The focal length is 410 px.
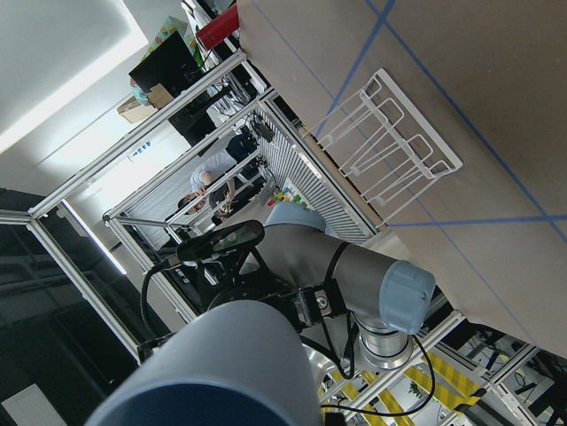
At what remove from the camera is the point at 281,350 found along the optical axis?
153 millimetres

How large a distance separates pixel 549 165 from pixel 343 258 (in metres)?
0.312

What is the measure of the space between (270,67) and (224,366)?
127.7 cm

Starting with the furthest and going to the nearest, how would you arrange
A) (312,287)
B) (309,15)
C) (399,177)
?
1. (399,177)
2. (309,15)
3. (312,287)

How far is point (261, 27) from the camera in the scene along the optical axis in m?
1.110

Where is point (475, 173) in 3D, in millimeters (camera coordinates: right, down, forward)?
(333, -66, 710)

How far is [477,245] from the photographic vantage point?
905 mm

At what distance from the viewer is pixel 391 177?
1070 millimetres

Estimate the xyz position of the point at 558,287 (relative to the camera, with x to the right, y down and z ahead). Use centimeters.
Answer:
(49.7, 13.8, 73.6)

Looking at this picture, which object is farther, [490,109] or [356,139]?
[356,139]

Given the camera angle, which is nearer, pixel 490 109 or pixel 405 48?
pixel 490 109

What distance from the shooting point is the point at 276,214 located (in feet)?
1.706

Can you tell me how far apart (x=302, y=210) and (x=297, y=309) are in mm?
234

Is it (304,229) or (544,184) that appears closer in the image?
(304,229)

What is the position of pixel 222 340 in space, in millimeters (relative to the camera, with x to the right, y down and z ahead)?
(-22, 46, 145)

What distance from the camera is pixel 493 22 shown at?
457 millimetres

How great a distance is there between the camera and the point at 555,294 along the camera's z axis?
757 millimetres

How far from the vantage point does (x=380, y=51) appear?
0.693 metres

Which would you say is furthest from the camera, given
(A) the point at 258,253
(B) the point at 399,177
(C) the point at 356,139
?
(C) the point at 356,139

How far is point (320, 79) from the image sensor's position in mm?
1018

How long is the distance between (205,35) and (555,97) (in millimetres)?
1081

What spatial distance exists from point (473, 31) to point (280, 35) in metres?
0.644

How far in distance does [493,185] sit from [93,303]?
1.223 m
